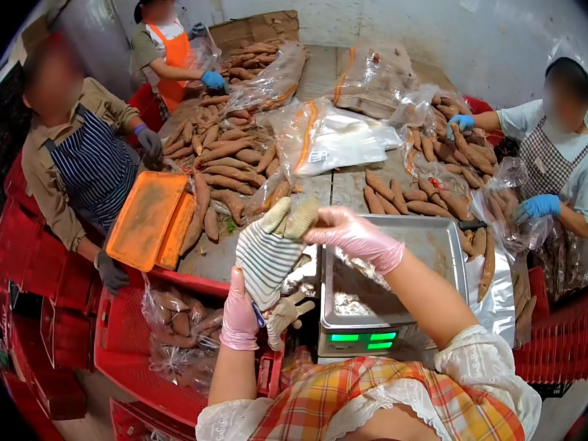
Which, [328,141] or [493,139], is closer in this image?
[328,141]

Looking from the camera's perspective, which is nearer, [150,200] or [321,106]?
[150,200]

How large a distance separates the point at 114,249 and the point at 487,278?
1.089 metres

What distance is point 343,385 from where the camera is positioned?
0.237 meters

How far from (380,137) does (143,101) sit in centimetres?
217.0

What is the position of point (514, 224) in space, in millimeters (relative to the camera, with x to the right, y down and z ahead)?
(698, 15, 456)

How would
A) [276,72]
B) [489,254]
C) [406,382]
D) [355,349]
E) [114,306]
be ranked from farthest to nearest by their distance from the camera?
[276,72], [114,306], [489,254], [355,349], [406,382]

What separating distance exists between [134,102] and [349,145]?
7.623 ft

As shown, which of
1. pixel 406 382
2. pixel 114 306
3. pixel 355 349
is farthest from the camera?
pixel 114 306

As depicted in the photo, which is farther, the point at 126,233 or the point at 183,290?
the point at 183,290

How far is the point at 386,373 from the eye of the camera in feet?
0.783

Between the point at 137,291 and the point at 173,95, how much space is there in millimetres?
961

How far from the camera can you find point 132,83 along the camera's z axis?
61.04 inches

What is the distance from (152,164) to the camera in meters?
0.749

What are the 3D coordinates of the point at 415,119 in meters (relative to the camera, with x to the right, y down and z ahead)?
(0.453, -0.384, 0.696)

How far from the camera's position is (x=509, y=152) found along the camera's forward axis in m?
1.494

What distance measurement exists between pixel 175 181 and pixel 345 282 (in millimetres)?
534

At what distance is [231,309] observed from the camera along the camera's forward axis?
0.926ft

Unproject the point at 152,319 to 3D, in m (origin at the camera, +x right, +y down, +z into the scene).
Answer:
(-0.462, 0.317, 0.571)

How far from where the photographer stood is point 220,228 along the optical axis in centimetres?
61.5

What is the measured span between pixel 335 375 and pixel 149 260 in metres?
0.494

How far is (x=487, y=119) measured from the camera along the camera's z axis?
1.859 ft

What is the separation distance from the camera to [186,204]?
23.61 inches
